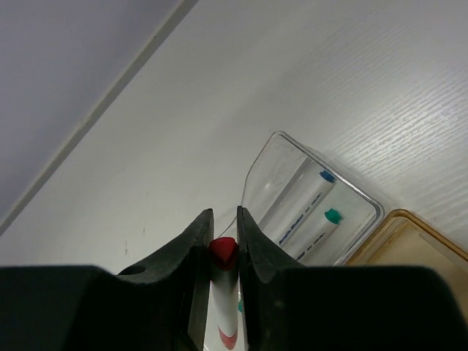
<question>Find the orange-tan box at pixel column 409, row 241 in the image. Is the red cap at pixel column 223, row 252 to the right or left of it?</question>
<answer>left</answer>
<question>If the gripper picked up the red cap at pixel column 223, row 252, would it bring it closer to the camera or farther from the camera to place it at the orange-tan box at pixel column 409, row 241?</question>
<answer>farther</answer>
